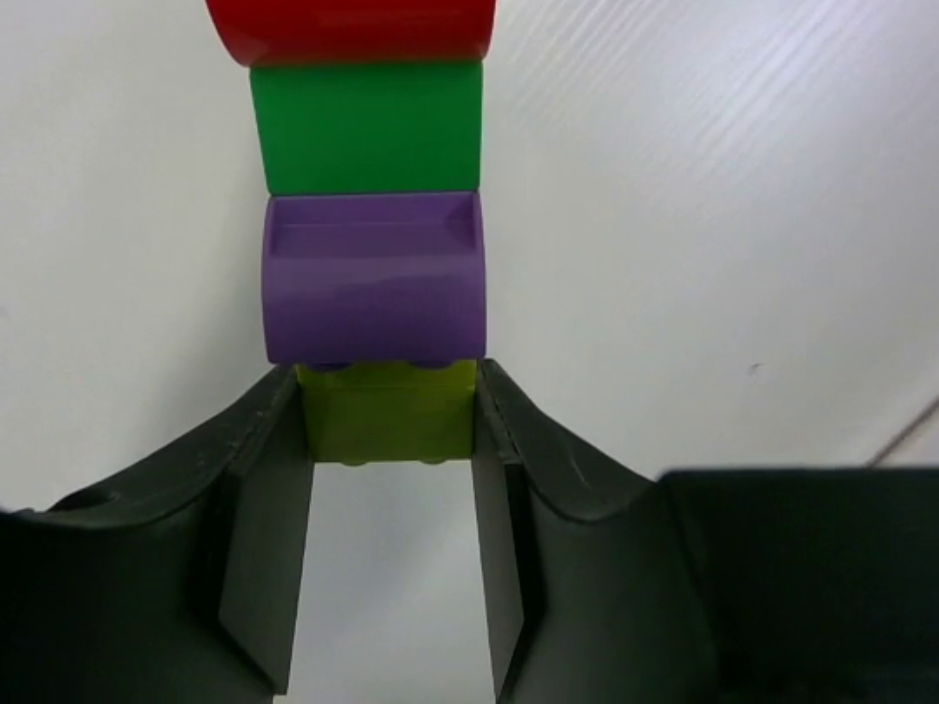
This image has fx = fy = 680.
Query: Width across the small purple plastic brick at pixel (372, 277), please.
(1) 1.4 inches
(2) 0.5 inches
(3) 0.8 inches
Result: 1
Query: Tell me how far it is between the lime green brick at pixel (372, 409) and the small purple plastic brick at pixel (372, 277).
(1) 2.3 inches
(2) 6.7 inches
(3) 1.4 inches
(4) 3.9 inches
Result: 3
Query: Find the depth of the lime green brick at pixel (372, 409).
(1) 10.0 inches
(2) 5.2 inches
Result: 2
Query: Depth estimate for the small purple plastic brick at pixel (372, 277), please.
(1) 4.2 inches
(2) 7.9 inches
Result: 1
